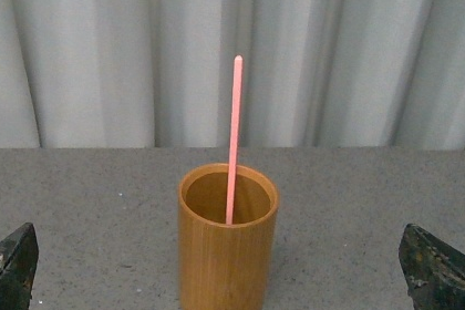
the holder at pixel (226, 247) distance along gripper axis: 171 mm
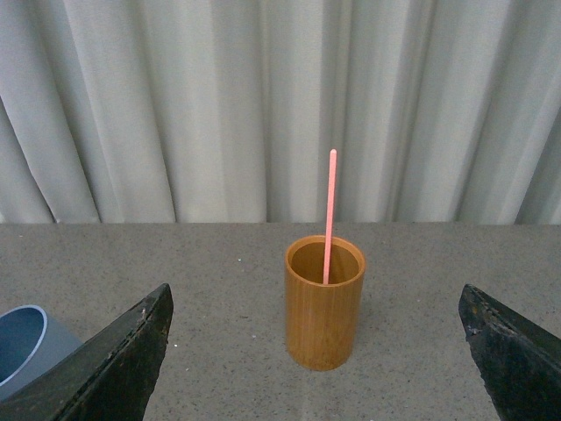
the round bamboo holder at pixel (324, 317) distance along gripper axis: 169 mm
